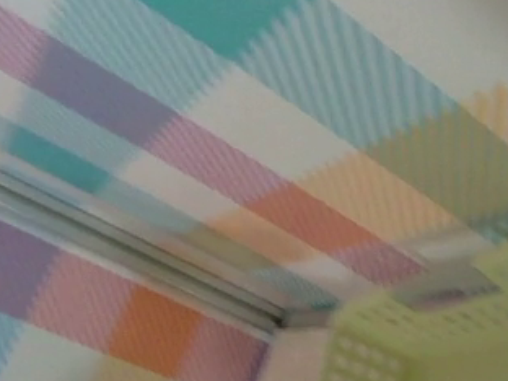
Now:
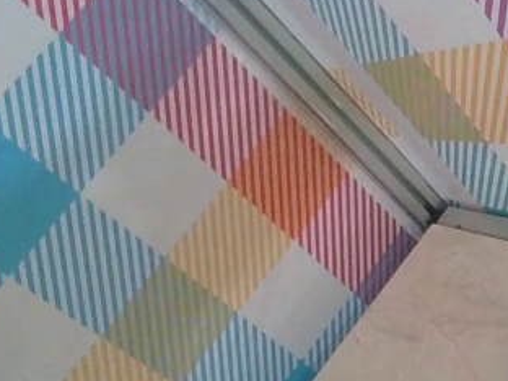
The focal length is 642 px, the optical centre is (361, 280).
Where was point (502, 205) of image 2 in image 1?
[319, 301]
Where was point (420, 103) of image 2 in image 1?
[224, 251]
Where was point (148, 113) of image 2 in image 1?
[25, 322]
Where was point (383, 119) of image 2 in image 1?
[210, 267]
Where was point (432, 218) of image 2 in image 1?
[279, 326]
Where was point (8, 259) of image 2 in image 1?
out of view
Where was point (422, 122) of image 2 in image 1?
[234, 262]
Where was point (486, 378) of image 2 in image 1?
out of view
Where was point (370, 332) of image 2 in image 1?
out of view
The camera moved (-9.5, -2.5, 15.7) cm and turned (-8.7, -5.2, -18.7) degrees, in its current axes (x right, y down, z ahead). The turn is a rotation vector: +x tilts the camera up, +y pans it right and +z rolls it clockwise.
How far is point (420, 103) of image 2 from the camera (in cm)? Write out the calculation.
In image 1: (224, 251)
Lens distortion: small
Without the rotation = (224, 251) rotated by (8.7, 5.2, 18.7) degrees = (313, 121)
Shift in x = 313 − 420 = -107 px
Pixels from centre = 313 − 361 = -48 px
Depth = (focal length × move right − pixels from centre × move ahead) ÷ shift = (642 × (-9.5) − (-48) × 15.7) ÷ (-107) = (-6099 − (-753.6)) ÷ (-107) = -5345.4 ÷ (-107) = 50.0 cm
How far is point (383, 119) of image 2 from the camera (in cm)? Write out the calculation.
In image 1: (210, 267)
Lens distortion: small
Without the rotation = (210, 267) rotated by (8.7, 5.2, 18.7) degrees = (295, 132)
Shift in x = 295 − 383 = -88 px
Pixels from centre = 295 − 361 = -66 px
Depth = (focal length × move right − pixels from centre × move ahead) ÷ shift = (642 × (-9.5) − (-66) × 15.7) ÷ (-88) = (-6099 − (-1036.2)) ÷ (-88) = -5062.8 ÷ (-88) = 57.5 cm
